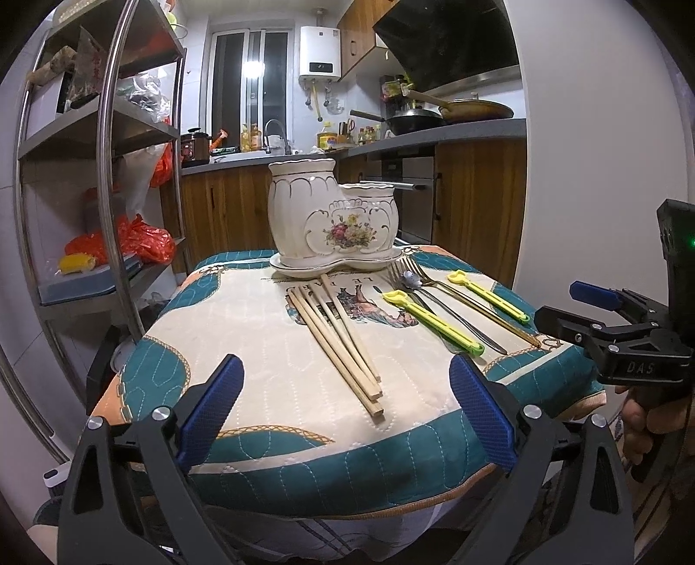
Guess how far point column 452, row 466 is from the lens.
Approximately 11.8 centimetres.
Are the camera and point column 327, row 491 separated by more than 6.7 centimetres?
Yes
Say whether point column 282, row 299 sits closer to the lens than point column 488, row 128 does.
Yes
What's the camera's distance to point column 119, row 300?
41.5 centimetres from the camera.
Checking: how far is point column 183, row 120 from my camera right now?
About 152.4 centimetres from the camera.
Let me know the depth of point column 453, row 223.
About 72.0 centimetres.
